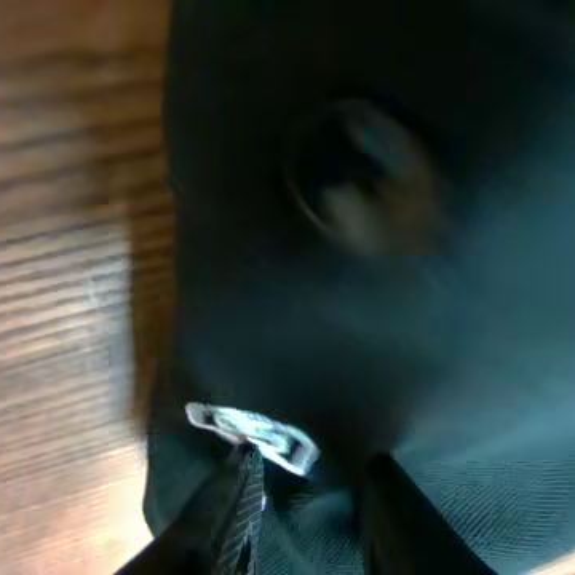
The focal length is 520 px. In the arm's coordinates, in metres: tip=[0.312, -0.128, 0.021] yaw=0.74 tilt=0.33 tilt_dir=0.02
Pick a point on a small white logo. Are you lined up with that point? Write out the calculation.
Small white logo: pixel (253, 435)
Going straight down, the gripper lands at: (289, 396)
Gap right in the image ~ -0.008 m
Gap up in the image ~ -0.007 m
Image right, in the arm's axes = (cos(yaw), sin(yaw)) = (cos(0.74), sin(0.74)) = (0.738, 0.674)
Image up, in the arm's axes = (-sin(yaw), cos(yaw)) = (-0.674, 0.738)
Move = gap right * image right + gap up * image up = -0.008 * (0.738, 0.674) + (-0.007) * (-0.674, 0.738) = (-0.001, -0.011) m
Target = tip + move = (0.312, -0.128) + (-0.001, -0.011) = (0.311, -0.139) m
Distance to move = sqrt((-0.001)**2 + (-0.011)**2) = 0.011 m
Lined up (within 0.02 m)? 0.011 < 0.02, so yes
